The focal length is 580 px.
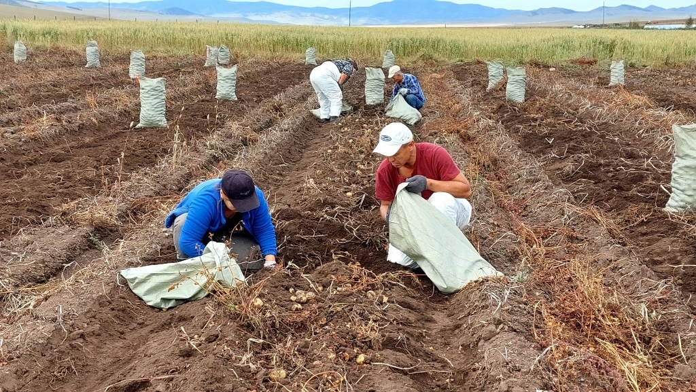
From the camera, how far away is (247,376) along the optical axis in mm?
2752

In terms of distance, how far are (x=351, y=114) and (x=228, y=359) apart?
24.4 ft

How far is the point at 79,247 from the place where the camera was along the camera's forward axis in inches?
186

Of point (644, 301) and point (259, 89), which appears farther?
point (259, 89)

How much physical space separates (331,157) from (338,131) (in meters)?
1.72

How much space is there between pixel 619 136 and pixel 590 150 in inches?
45.0

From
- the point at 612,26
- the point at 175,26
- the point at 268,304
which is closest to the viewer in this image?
the point at 268,304

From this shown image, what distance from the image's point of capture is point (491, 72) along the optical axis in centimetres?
1274

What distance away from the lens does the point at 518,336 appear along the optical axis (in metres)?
3.07

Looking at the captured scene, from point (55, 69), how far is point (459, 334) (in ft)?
51.4

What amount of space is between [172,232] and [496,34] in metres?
23.2

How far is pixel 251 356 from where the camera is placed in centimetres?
287

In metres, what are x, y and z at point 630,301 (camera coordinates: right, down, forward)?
(1.72, 0.64, 3.53)

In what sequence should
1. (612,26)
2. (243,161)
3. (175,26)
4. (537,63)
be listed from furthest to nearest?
(612,26) → (175,26) → (537,63) → (243,161)

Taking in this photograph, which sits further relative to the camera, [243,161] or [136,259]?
[243,161]

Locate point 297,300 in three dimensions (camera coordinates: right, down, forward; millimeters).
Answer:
(-305, 631, 3494)

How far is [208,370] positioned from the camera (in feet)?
8.80

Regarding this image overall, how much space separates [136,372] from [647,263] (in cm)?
354

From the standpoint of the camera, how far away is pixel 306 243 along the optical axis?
14.7ft

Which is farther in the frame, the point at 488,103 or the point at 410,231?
the point at 488,103

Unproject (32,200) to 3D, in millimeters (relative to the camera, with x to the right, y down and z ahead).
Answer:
(-2970, 38, 5461)

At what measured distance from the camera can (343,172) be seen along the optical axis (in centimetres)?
625

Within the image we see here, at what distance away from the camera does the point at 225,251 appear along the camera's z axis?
11.6 feet
